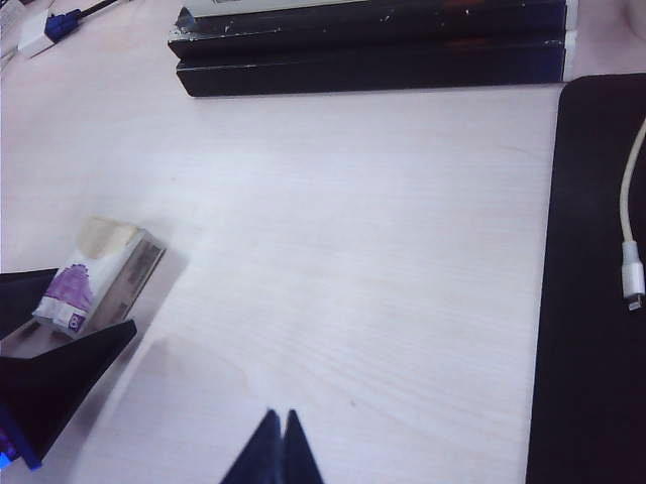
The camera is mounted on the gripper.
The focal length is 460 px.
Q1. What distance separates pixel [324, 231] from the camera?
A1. 28.9 centimeters.

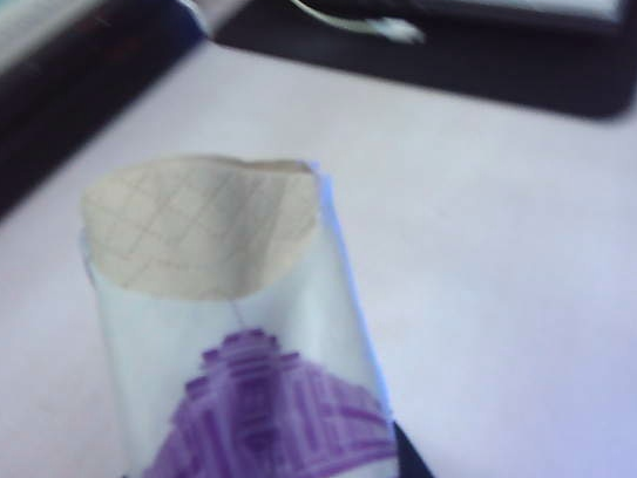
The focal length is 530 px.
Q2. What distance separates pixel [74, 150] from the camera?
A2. 31.6 centimeters.

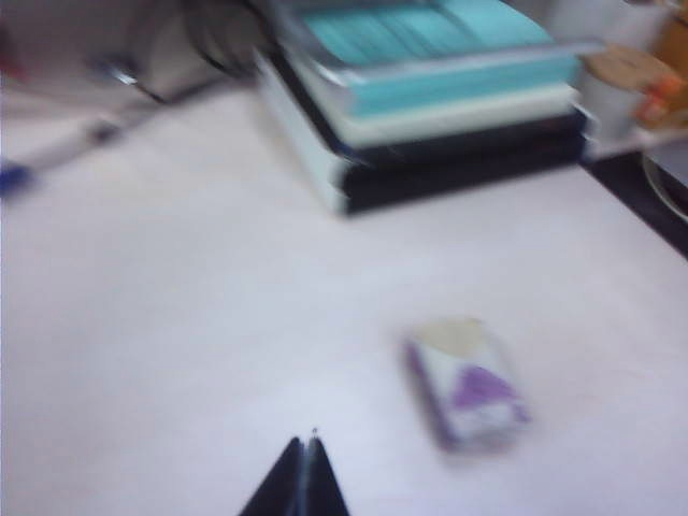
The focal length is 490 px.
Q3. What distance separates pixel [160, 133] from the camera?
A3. 47.1 centimeters.

